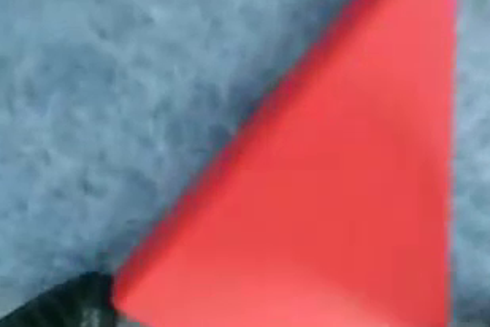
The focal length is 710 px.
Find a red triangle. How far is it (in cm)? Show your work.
Position in the image: (295, 270)
Endpoints: (182, 200), (450, 206)
Span in the image = √((450 - 182)² + (206 - 200)²) = 268 px
Actual span ≈ 3.7 cm
Depth = focal length · actual span / span in the image = 710 · 3.7 / 268 = 9.8 cm
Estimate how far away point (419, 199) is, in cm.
9.8
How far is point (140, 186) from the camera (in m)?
0.11
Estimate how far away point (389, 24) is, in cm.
8.6
